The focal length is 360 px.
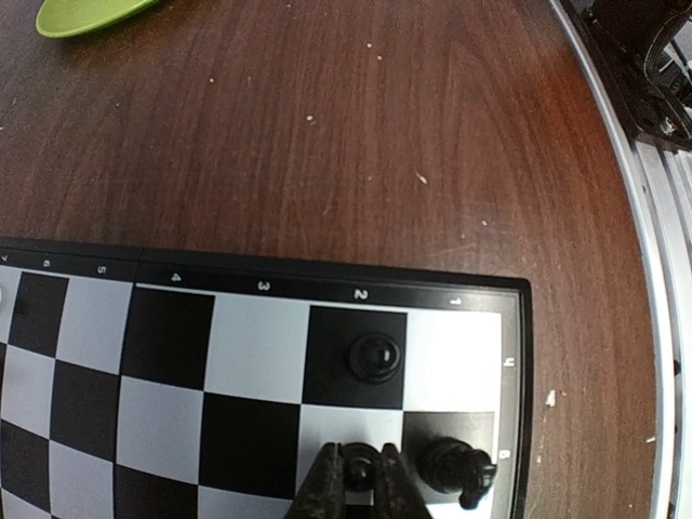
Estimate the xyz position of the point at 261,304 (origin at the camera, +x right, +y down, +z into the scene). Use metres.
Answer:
(-0.030, 0.011, 0.114)

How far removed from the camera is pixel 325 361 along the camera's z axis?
4.32 inches

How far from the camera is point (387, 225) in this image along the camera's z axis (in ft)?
0.466

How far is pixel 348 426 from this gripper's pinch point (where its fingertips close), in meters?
0.013

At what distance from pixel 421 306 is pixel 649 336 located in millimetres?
125

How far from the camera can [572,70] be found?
0.603 feet

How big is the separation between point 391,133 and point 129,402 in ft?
0.494

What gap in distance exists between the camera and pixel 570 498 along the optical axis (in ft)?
0.373

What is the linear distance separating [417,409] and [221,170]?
0.121m

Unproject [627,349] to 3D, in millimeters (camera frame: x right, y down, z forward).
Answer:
(125, 37, 134)

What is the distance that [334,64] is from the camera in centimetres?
16.7

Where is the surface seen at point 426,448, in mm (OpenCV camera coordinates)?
(22, 56, 104)

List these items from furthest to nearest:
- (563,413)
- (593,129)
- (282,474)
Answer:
(593,129)
(563,413)
(282,474)

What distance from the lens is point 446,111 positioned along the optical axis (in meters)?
0.162

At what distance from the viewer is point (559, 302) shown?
0.138m

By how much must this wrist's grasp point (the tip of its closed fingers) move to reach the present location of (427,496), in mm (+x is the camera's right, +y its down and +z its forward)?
(22, 19, 6)

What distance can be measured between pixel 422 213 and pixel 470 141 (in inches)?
1.88

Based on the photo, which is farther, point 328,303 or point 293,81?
point 293,81

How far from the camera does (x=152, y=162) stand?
145 millimetres

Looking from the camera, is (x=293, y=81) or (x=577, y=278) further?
(x=293, y=81)

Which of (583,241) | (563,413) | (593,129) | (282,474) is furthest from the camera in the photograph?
(593,129)

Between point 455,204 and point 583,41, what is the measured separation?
0.193 metres

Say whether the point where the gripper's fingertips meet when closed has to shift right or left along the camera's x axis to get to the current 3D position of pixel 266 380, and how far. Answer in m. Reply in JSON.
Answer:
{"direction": "left", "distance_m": 0.029}

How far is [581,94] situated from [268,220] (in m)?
0.198

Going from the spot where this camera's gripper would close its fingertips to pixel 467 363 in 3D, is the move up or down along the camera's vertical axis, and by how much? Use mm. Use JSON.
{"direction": "up", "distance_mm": 22}

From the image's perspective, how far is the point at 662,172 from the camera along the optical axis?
0.541ft

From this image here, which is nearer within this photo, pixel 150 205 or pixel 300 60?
pixel 150 205
